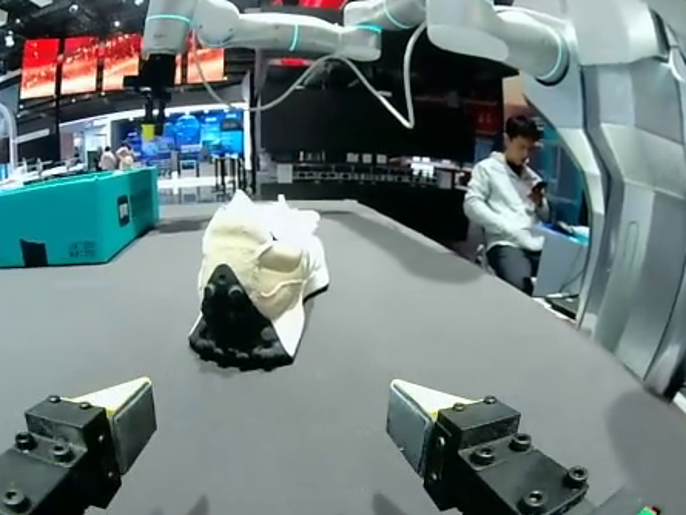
whats closer to the camera the surface at 8,302 or the surface at 43,267
A: the surface at 8,302 B: the surface at 43,267
Answer: A
How much is the distance from the surface at 43,267 to the surface at 208,138?
A: 773.9 centimeters B: 1588.1 centimeters C: 1108.6 centimeters D: 540.3 centimeters
Answer: D
The surface at 520,489 and the surface at 208,138: how much farther off is the second one?
A: 499.2 centimeters B: 303.7 centimeters
Answer: A
distance from camera to the surface at 321,221?
A: 320.1 centimeters B: 38.4 centimeters C: 157.9 centimeters D: 77.9 centimeters
Answer: D
Depth reading at the surface at 555,213?
A: 74.6 centimeters B: 120.0 centimeters C: 193.1 centimeters
Answer: C
Tell me the distance from the camera to the surface at 159,452.
A: 3.0 centimeters B: 14.3 centimeters C: 1.4 centimeters D: 6.5 centimeters
Answer: B
